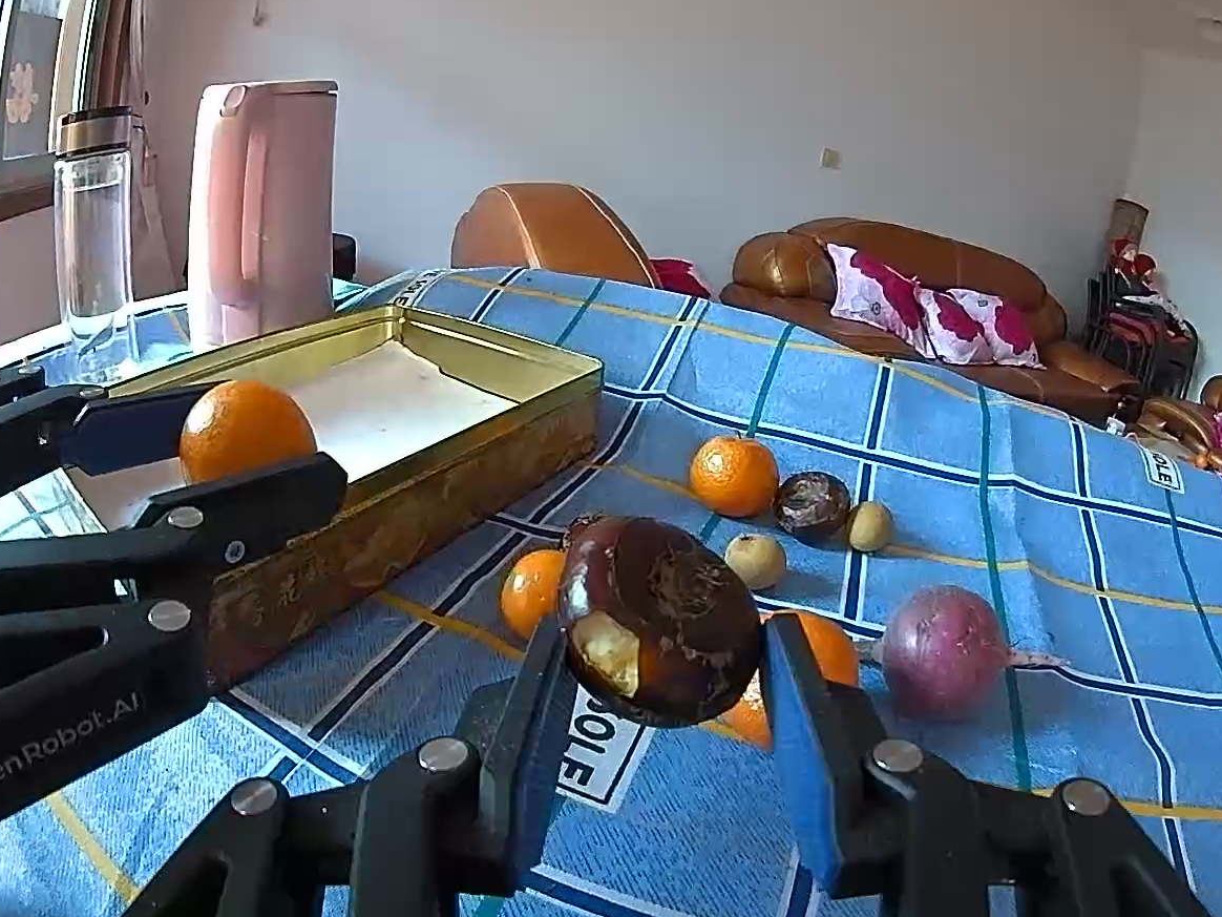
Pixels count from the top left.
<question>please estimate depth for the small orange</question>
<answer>13 in</answer>
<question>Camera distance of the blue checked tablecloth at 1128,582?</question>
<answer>12 in</answer>
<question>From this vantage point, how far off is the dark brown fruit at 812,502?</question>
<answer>13 in</answer>
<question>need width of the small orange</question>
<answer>2 in</answer>
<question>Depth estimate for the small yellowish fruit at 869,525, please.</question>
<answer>13 in</answer>
